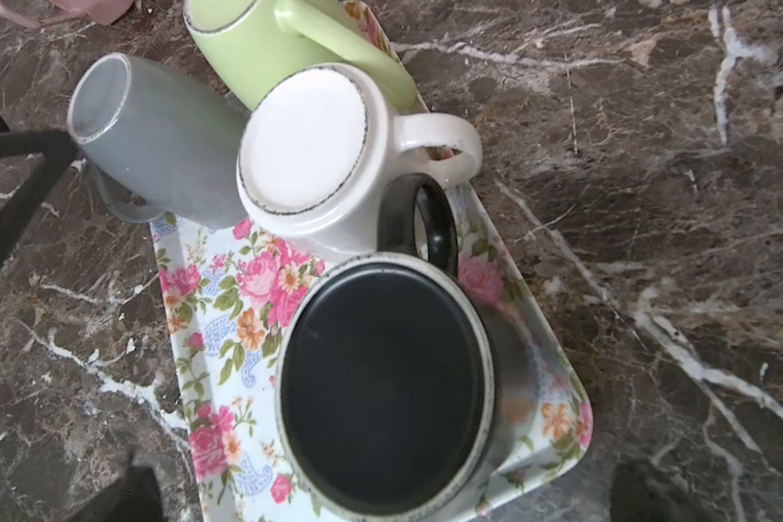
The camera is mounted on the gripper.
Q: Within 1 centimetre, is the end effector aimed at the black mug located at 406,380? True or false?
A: False.
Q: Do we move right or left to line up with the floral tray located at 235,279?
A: Left.
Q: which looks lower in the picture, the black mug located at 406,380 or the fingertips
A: The fingertips are lower in the picture.
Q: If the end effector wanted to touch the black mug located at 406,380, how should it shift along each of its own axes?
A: Right: 1 centimetre, then down: 2 centimetres, then forward: 5 centimetres.
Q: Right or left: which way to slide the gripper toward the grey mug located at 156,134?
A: Left.
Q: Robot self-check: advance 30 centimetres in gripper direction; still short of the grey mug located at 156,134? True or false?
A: False.
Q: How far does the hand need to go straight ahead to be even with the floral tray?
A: 20 centimetres.
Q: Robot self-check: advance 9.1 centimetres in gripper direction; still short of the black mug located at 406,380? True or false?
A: False.
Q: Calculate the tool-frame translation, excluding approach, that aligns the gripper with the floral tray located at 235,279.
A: Left: 10 centimetres, then down: 9 centimetres.
